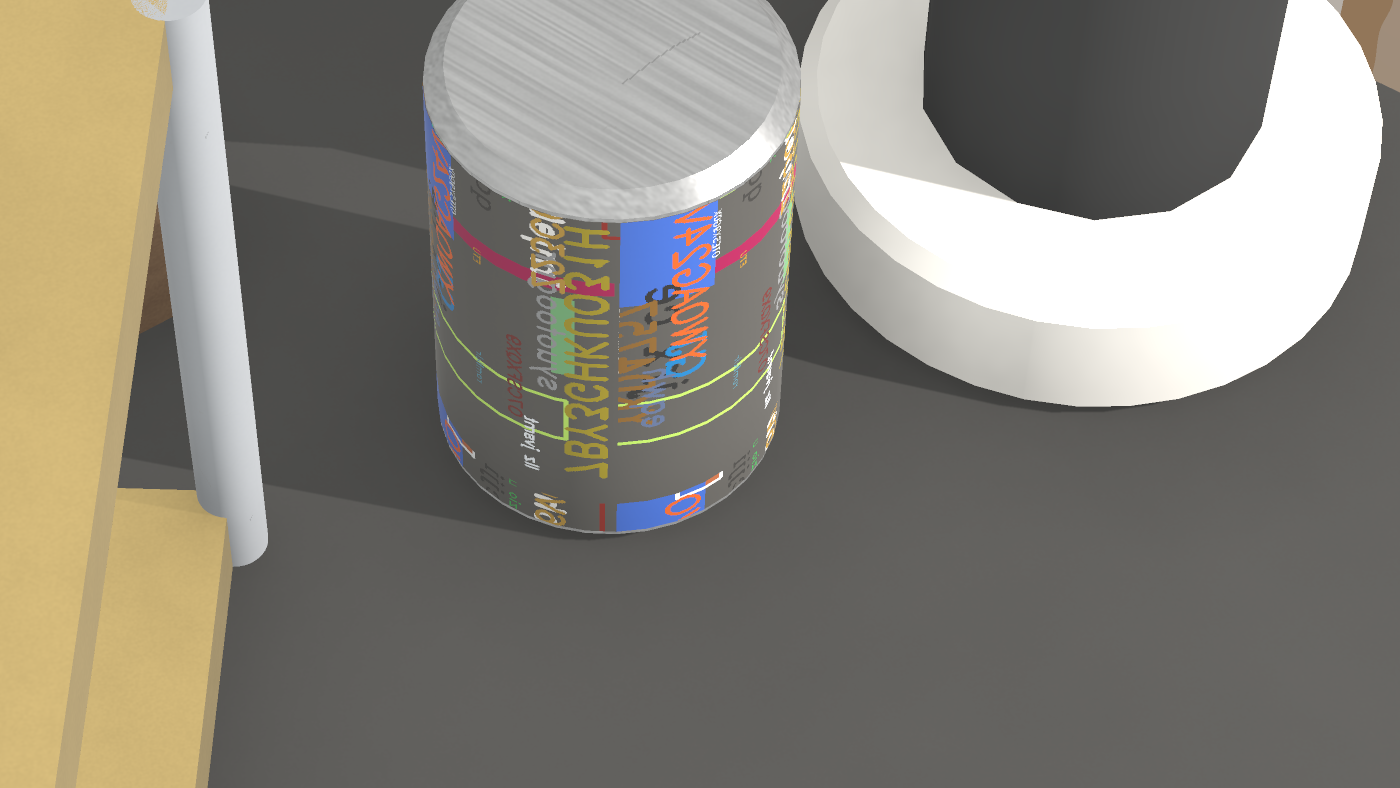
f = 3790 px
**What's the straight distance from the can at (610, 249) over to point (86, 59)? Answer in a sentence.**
The straight-line distance between the can at (610, 249) and point (86, 59) is 4.5in.

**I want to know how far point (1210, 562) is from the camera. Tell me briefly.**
The camera depth at point (1210, 562) is 31.7in.

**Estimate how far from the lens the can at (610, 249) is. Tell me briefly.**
The can at (610, 249) is at a depth of 28.6in.

